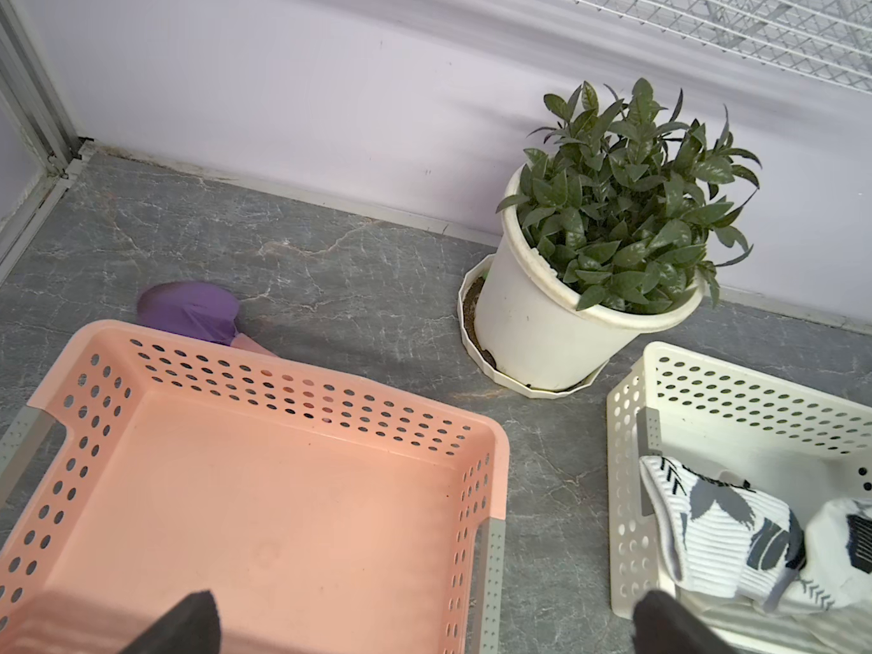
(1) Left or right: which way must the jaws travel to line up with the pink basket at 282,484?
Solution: left
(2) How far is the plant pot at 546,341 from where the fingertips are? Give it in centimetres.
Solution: 28.9
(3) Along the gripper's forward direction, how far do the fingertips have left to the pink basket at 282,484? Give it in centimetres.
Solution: 20.3
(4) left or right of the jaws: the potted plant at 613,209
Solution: right
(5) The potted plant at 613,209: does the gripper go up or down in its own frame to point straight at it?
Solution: up
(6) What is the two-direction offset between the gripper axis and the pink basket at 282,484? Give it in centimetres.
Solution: 10.6 left, then 13.8 down
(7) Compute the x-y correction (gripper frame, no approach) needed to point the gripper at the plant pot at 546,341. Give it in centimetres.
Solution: 10.6 right, then 4.9 down
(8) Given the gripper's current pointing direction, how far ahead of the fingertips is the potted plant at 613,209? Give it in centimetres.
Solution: 27.1
